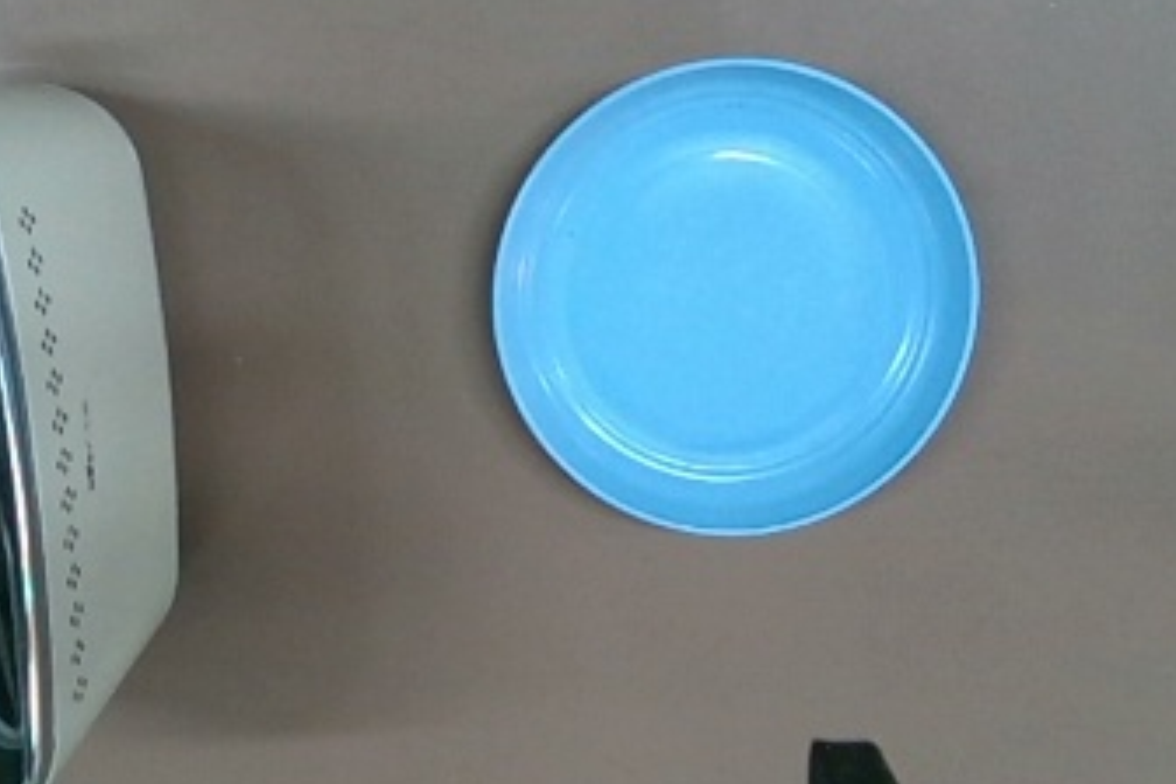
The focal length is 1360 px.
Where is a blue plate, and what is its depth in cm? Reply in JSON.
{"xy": [736, 299], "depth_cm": 57.3}
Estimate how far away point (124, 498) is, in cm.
50.5
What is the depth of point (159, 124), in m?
0.57
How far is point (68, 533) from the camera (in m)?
0.44
